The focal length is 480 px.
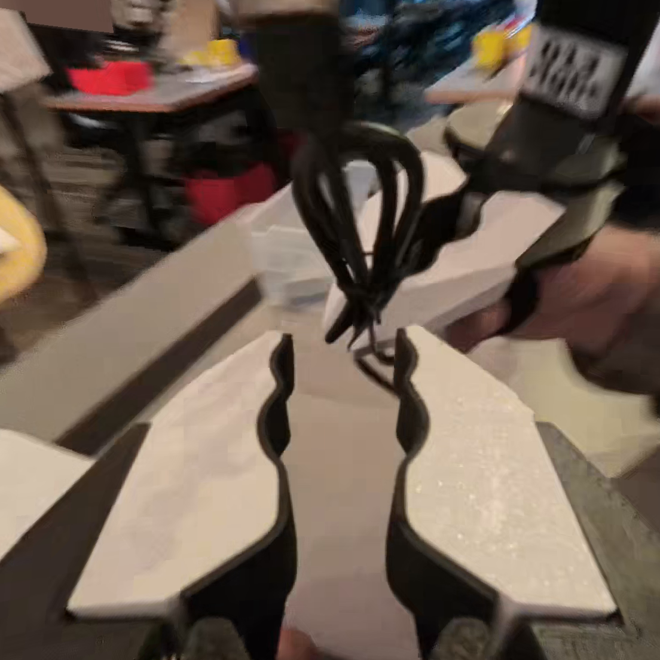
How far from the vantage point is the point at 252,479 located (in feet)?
0.257

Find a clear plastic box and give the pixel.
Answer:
(297, 259)

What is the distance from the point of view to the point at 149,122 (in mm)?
2591

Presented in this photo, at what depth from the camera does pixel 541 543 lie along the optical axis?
0.218 feet

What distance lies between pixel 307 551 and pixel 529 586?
0.273m

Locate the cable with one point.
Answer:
(359, 228)

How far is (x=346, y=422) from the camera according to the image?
15.78 inches

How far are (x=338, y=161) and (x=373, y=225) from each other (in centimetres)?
8.4

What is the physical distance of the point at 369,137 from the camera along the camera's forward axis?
0.302 feet

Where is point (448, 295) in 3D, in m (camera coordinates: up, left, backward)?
(0.011, -0.040, -0.160)

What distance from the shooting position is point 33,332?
2.068m

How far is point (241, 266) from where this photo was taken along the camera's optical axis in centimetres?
65.6

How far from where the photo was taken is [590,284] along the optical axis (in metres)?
0.242

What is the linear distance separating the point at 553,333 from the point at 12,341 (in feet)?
7.427

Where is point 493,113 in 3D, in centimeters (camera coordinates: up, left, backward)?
(9.7, -7.5, -22.7)
